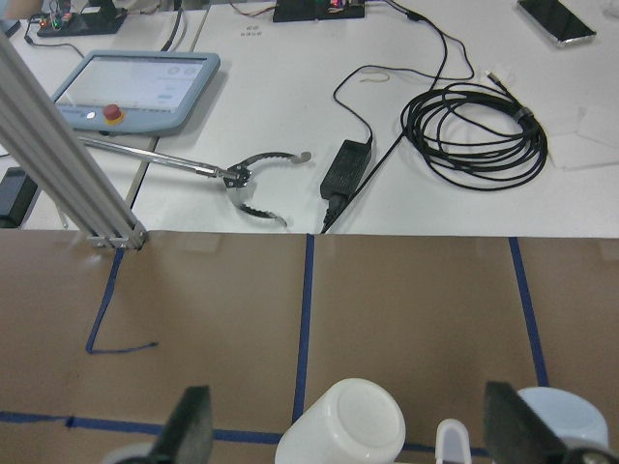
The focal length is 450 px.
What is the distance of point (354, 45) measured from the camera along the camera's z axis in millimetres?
877

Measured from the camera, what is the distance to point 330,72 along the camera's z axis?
83.8cm

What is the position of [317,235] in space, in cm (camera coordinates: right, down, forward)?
(0.4, 0.7, 54.7)

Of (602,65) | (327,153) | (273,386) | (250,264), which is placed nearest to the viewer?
(273,386)

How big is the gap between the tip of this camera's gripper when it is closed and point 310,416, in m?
0.150

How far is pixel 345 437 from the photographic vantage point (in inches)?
10.78

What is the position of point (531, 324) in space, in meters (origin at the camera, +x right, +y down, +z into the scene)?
(0.223, 0.098, 0.461)

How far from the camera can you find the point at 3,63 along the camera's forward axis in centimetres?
34.9

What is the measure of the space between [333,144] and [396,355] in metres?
0.388

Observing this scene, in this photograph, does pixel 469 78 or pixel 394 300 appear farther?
pixel 469 78

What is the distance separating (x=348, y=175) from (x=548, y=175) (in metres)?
0.294

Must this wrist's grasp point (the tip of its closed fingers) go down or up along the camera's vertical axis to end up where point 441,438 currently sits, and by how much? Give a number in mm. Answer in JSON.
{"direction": "down", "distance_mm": 70}

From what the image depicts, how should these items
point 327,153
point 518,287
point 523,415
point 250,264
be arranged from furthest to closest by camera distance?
point 327,153, point 250,264, point 518,287, point 523,415

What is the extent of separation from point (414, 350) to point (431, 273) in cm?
9.3

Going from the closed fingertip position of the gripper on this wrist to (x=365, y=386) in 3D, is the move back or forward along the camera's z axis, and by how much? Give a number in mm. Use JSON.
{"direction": "forward", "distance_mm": 140}

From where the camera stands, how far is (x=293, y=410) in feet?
1.436

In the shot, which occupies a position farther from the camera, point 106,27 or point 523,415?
point 106,27

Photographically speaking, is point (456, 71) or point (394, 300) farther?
point (456, 71)

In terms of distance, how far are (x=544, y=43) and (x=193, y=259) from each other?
0.741 metres

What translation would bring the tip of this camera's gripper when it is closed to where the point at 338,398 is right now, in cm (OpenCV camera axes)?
(0.4, 5.0, 13.0)

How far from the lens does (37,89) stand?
0.382m

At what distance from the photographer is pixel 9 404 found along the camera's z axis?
47.0 cm

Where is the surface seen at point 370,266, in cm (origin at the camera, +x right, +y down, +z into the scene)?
(6.5, 4.3, 51.7)

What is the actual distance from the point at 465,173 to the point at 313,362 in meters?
0.380

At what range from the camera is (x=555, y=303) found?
18.50 inches

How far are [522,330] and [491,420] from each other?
14.10 inches

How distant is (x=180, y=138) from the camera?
0.777 meters
